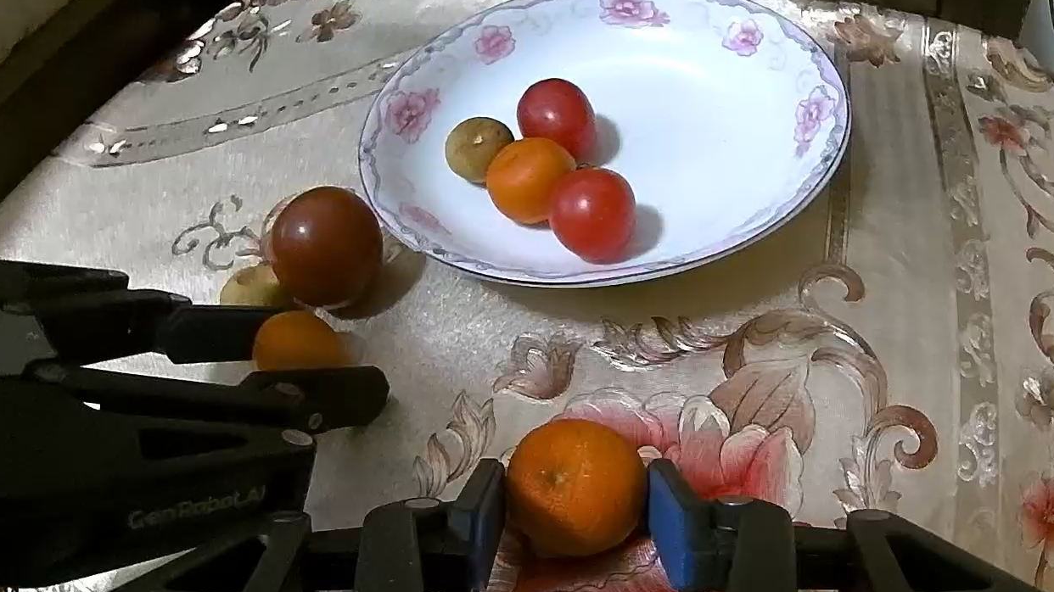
Looking at the orange fruit near [573, 477] and the red tomato near [591, 217], what sits nearer the lens is the orange fruit.
Measured across, the red tomato near [591, 217] comes to 2.6 cm.
